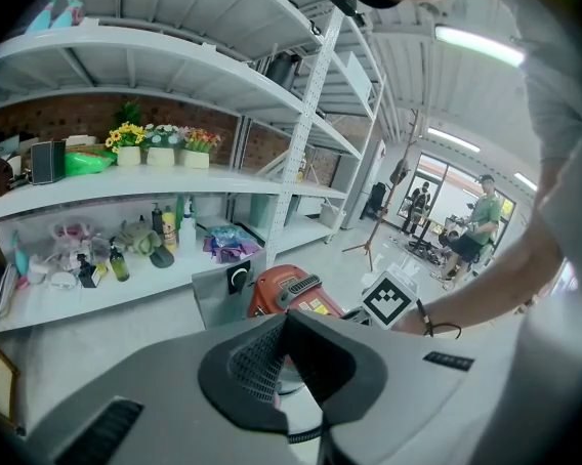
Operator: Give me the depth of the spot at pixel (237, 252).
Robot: 809 mm
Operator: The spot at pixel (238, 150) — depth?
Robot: 1080 mm
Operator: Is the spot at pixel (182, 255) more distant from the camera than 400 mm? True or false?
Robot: True
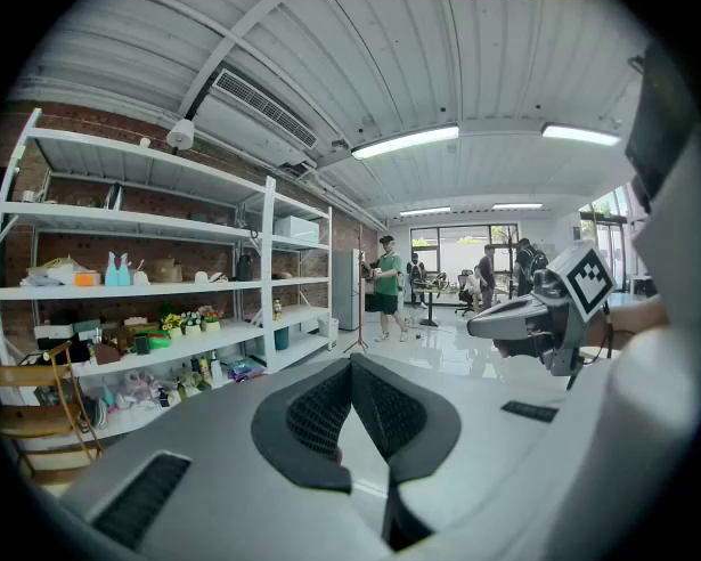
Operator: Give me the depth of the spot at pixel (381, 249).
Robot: 5918 mm
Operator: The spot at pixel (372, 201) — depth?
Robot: 4007 mm
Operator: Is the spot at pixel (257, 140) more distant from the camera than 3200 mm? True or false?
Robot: False
